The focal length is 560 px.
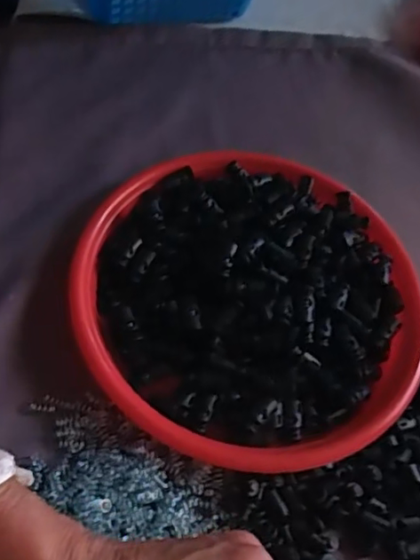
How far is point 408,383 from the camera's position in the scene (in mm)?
400

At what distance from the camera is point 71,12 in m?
0.592

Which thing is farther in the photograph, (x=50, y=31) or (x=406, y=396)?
(x=50, y=31)

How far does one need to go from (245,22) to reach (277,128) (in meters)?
0.157

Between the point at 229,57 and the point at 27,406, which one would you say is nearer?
the point at 27,406

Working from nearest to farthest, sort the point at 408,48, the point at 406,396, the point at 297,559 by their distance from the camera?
the point at 297,559, the point at 406,396, the point at 408,48

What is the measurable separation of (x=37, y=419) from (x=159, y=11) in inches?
16.92

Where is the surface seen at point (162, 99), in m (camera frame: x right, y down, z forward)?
(-0.047, -0.178, 0.543)

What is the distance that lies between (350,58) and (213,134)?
0.186 metres

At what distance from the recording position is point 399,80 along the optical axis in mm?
592

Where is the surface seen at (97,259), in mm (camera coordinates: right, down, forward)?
(-88, -16, 431)

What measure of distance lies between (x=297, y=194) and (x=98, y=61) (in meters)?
0.255

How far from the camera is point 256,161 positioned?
1.571 ft

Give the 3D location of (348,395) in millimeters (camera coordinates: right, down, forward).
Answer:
(94, 78, 402)

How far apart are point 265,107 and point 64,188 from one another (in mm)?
215

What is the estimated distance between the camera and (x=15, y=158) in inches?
19.21

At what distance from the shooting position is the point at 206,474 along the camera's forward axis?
0.369m

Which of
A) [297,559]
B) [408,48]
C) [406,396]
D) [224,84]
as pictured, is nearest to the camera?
[297,559]

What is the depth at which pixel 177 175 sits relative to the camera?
46.9 cm

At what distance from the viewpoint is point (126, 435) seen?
1.221ft

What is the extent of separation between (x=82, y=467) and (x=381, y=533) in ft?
0.622

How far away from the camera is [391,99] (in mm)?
571

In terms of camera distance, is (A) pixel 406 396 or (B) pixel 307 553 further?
(A) pixel 406 396
